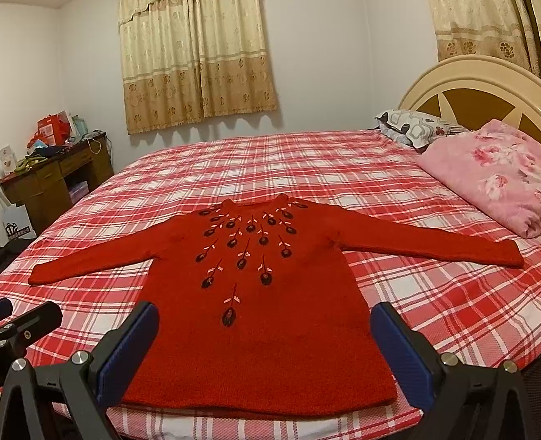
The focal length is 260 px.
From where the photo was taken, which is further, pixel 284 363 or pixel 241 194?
pixel 241 194

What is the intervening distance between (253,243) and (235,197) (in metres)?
0.26

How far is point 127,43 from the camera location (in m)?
1.78

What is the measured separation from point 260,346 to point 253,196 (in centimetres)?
47.8

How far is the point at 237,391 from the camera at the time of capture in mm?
241

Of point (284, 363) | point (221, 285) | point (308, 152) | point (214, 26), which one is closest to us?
point (284, 363)

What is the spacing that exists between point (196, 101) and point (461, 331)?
2.43 m

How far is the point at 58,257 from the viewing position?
19.74 inches

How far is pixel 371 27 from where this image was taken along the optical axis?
1780 millimetres

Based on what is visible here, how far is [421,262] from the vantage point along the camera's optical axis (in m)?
0.39

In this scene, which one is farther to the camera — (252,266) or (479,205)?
(479,205)

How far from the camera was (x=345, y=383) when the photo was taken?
0.23m

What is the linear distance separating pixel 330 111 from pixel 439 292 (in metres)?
2.28

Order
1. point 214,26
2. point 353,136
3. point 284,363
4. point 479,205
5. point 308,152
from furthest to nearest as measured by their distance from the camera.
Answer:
point 214,26 > point 353,136 > point 308,152 > point 479,205 > point 284,363

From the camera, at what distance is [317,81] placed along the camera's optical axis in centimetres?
212.3

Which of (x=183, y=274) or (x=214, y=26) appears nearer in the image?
(x=183, y=274)

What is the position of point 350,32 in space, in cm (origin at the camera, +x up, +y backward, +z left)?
(180.8, -187.7, -77.7)

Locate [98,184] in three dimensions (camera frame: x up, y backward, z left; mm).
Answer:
(377, -2143, 1732)

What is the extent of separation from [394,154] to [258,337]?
39.31 inches

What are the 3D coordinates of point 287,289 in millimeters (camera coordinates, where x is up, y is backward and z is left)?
(-106, -379, -27)

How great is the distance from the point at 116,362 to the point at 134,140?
2757 mm

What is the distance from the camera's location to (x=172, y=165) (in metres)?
1.14

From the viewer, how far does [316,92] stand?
217.0 cm
